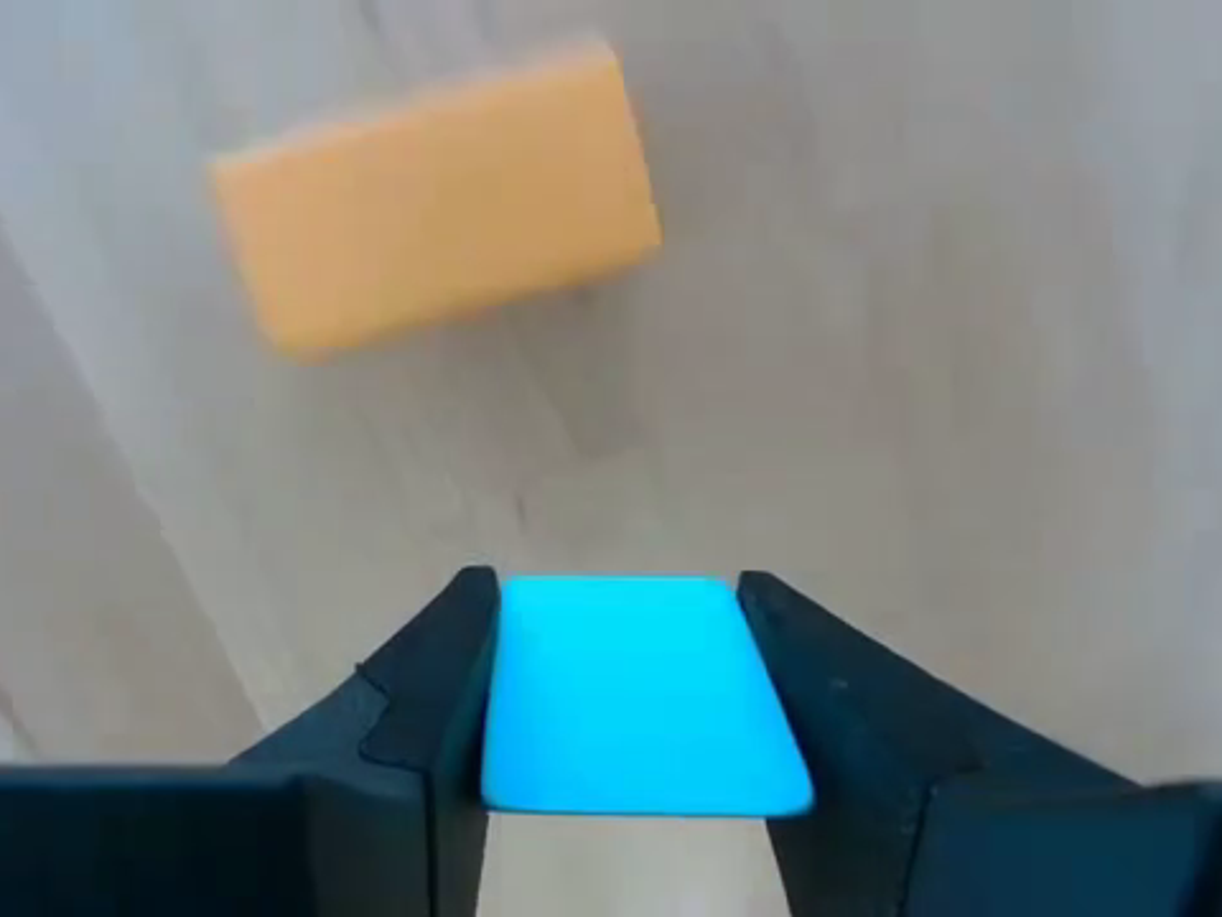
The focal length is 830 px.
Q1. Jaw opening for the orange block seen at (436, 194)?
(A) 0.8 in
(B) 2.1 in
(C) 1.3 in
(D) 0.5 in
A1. (C) 1.3 in

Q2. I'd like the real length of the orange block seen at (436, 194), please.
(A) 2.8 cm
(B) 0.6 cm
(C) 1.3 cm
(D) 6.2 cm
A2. (D) 6.2 cm

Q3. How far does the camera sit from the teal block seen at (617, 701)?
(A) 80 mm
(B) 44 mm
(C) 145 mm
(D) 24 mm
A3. (A) 80 mm

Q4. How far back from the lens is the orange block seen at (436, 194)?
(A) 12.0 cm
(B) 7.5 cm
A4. (A) 12.0 cm

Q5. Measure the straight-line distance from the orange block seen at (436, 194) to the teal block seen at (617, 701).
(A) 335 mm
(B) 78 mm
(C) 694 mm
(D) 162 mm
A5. (B) 78 mm

